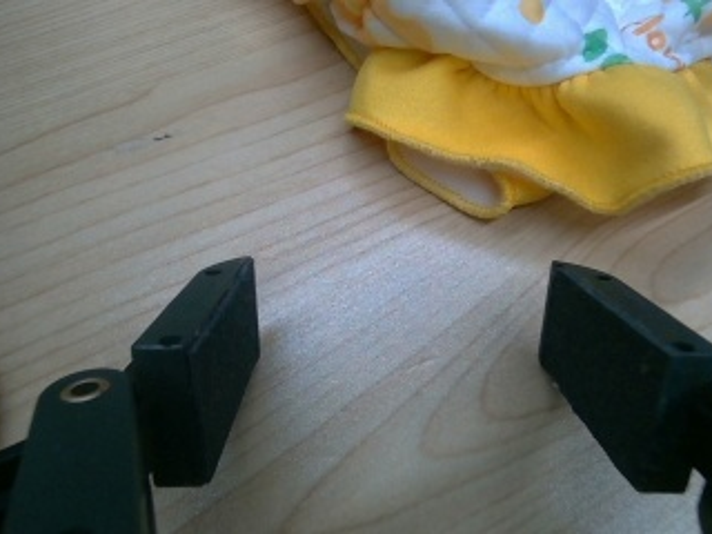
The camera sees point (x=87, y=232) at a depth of 4.8 inches.
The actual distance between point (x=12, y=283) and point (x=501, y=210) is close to 4.7 inches.
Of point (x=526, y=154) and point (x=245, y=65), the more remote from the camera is point (x=245, y=65).
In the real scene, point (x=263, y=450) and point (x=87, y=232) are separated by 2.8 inches, point to point.
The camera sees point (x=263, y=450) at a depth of 3.8 inches.
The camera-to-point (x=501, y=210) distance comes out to 4.7 inches.
